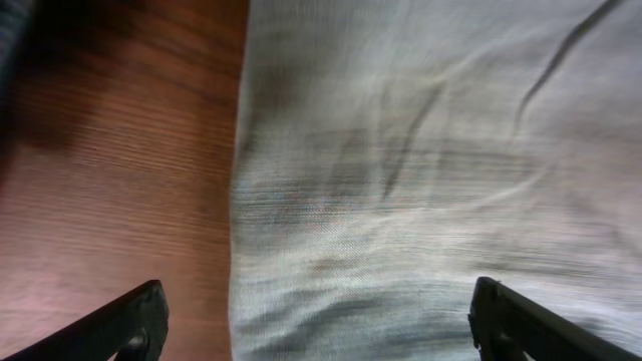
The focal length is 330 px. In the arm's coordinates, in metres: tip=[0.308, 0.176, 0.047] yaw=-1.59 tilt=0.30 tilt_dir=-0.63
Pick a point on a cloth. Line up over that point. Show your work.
Cloth: at (437, 169)
Spot straight below the gripper: (297, 226)
Offset right in the picture: about 0.070 m
Offset up in the picture: about 0.025 m
Picture right, in the arm's axes = (cos(yaw), sin(yaw)) = (cos(-1.59), sin(-1.59)) = (-0.019, -1.000)
Picture up, in the arm's axes = (-sin(yaw), cos(yaw)) = (1.000, -0.019)
Move = offset right * picture right + offset up * picture up = 0.070 * (-0.019, -1.000) + 0.025 * (1.000, -0.019) = (0.024, -0.070) m
Goal = tip + move = (0.308, 0.176) + (0.024, -0.070) = (0.332, 0.106) m
Length of the move = sqrt(0.024^2 + (-0.070)^2) = 0.074 m
Already lined up (within 0.02 m)? 0.074 >= 0.02, so no
